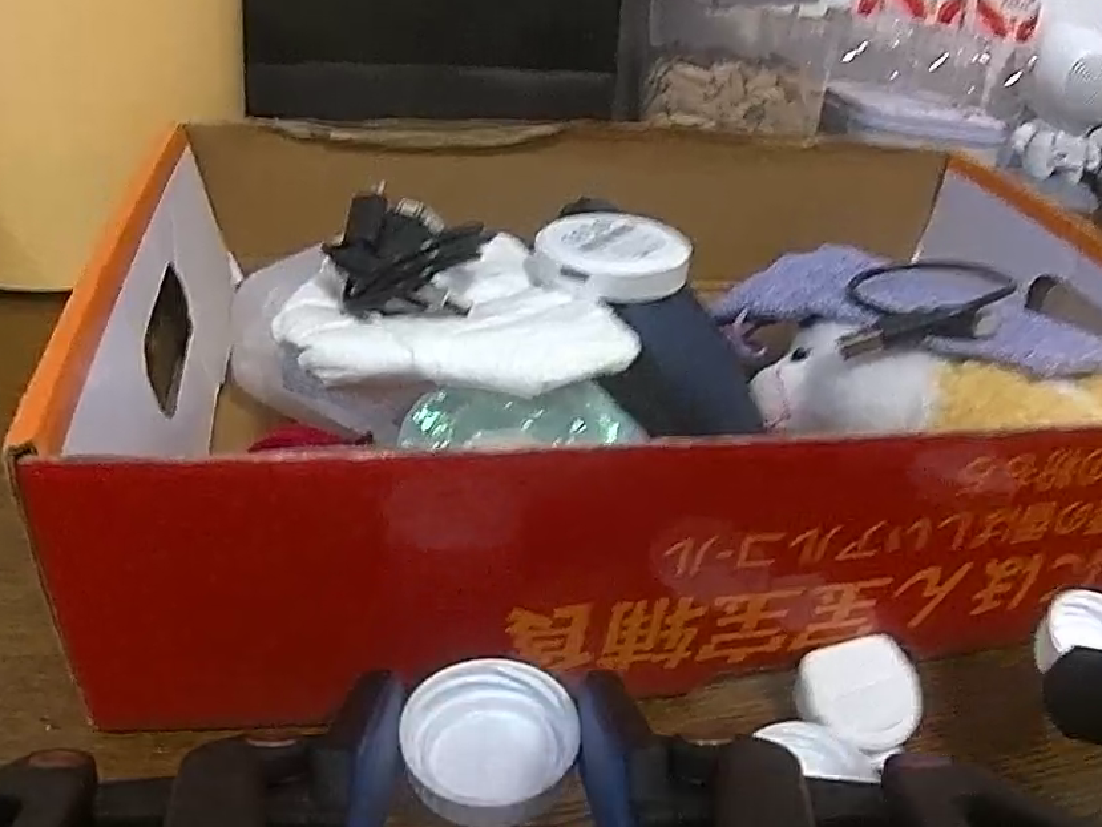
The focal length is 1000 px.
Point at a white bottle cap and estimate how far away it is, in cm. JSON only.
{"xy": [605, 255], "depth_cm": 24.4}
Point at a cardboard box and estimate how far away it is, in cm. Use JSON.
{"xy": [221, 585], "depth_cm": 17.2}
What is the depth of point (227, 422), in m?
0.294
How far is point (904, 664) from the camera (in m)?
0.205
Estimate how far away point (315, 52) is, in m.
0.476
